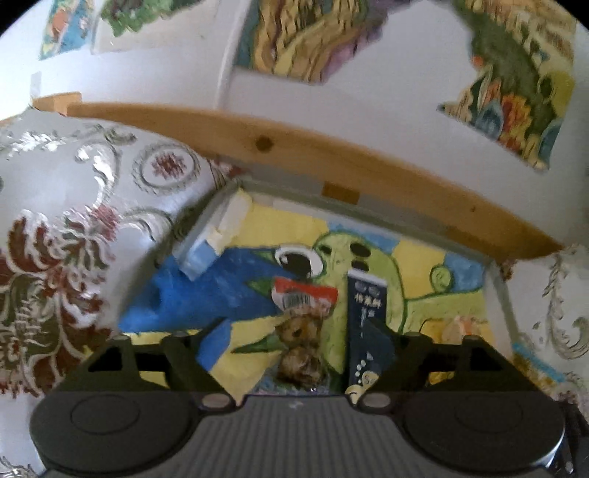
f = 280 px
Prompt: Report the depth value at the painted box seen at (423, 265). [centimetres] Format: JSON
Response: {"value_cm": 30.3}

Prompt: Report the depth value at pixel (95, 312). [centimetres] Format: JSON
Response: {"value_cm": 17.3}

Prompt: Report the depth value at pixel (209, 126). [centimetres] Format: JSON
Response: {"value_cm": 30.1}

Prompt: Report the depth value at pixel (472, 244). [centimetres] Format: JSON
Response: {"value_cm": 33.0}

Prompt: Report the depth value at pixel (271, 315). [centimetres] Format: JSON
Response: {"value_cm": 23.2}

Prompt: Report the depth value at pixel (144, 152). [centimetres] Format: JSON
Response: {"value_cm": 23.5}

